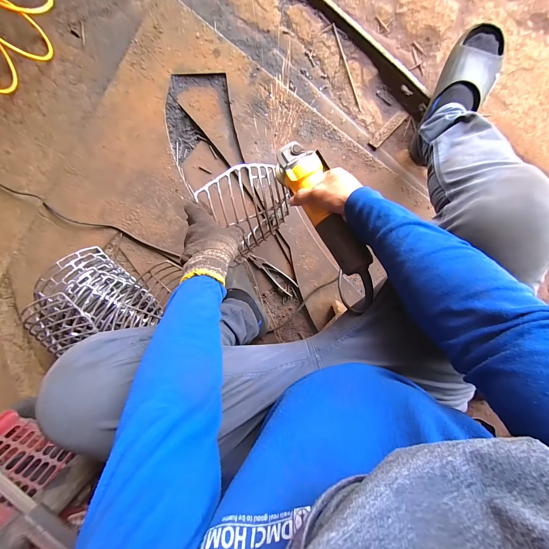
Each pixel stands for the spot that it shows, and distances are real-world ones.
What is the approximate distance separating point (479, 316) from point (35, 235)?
1.052 metres

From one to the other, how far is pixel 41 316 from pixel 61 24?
79.0cm

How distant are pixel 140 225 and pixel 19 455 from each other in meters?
0.549

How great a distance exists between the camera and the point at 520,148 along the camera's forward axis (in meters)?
0.661

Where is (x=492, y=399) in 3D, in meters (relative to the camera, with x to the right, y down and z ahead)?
(0.204, 0.117, 0.244)

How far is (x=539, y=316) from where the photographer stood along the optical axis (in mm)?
234

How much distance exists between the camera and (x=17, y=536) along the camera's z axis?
33.4 centimetres

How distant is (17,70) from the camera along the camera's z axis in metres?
0.742

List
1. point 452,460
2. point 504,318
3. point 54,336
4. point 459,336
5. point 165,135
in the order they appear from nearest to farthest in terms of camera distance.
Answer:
point 452,460 < point 504,318 < point 459,336 < point 54,336 < point 165,135

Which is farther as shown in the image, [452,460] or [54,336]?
[54,336]

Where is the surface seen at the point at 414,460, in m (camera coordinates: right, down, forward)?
(0.078, 0.104, 0.146)

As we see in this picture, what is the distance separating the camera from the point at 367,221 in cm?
36.4

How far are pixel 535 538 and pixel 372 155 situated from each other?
695mm

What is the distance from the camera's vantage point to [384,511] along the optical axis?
0.452ft

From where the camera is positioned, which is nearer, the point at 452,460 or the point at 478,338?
the point at 452,460

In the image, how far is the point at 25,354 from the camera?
0.855m

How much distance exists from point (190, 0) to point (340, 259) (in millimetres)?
791

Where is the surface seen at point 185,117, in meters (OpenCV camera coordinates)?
(-0.240, -0.424, 0.704)

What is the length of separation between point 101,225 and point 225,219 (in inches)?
14.02

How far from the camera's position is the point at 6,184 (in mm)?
792

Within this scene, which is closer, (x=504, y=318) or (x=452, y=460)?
(x=452, y=460)

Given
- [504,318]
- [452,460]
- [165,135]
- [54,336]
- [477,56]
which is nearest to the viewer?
[452,460]

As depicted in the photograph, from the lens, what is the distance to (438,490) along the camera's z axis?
0.139 meters
